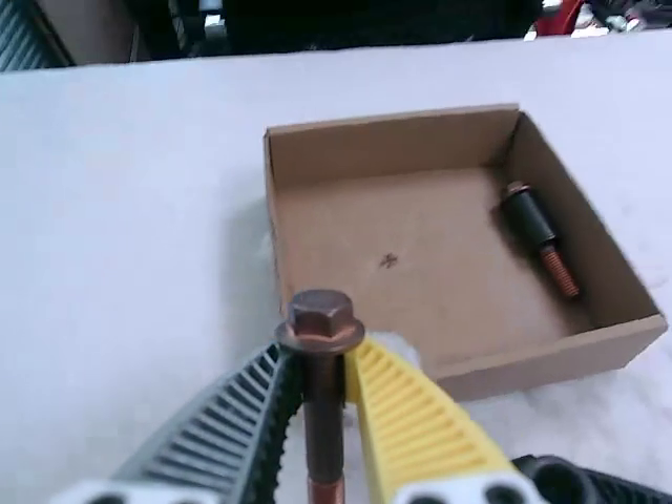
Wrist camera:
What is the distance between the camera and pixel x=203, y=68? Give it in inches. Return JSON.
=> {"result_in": 15.1}
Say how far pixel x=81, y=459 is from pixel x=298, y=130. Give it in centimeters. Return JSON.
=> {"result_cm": 18.9}
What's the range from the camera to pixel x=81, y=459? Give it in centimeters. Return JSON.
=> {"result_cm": 20.2}
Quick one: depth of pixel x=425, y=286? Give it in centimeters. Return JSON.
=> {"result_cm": 25.5}
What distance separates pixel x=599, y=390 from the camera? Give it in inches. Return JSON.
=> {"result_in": 8.7}
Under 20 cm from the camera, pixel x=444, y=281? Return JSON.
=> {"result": false}
